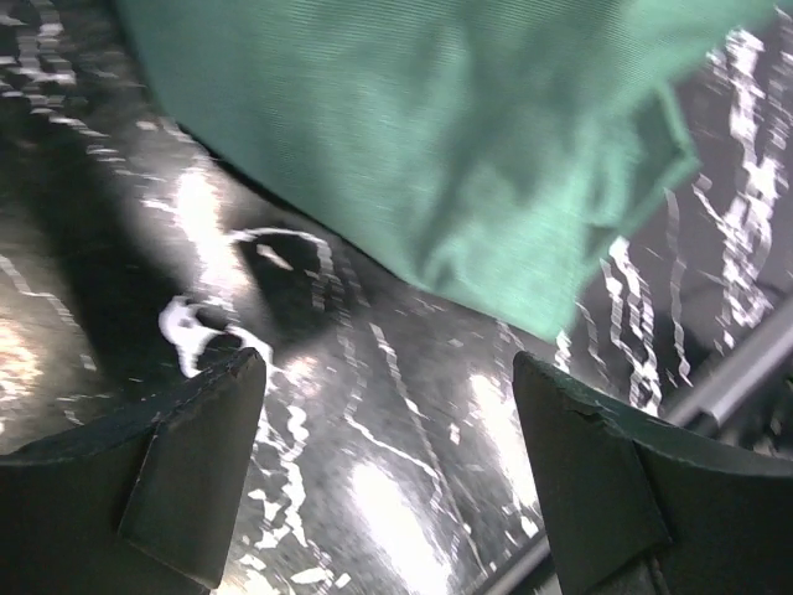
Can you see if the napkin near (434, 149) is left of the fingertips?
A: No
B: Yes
A: No
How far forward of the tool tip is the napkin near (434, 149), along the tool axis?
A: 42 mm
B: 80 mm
B: 80 mm
